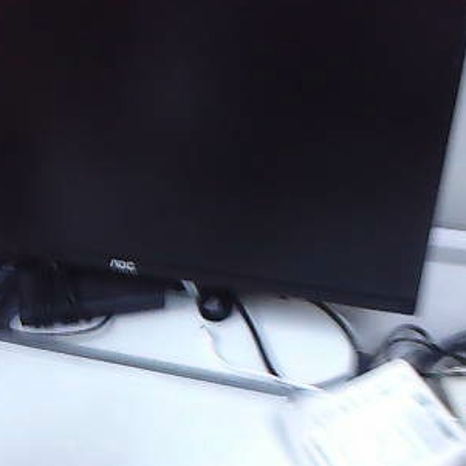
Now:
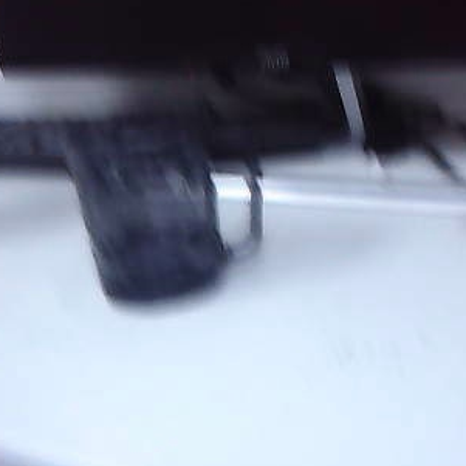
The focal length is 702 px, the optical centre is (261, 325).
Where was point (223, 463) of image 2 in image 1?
out of view
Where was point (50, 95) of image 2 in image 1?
out of view
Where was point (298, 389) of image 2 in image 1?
out of view
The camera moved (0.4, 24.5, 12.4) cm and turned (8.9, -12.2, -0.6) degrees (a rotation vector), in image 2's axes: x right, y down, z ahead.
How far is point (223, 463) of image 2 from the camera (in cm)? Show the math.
Same point in image 1: out of view, so can't triangulate
Depth: about 27.6 cm
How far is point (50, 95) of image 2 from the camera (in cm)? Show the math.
Same point in image 1: out of view, so can't triangulate
Depth: about 75.3 cm
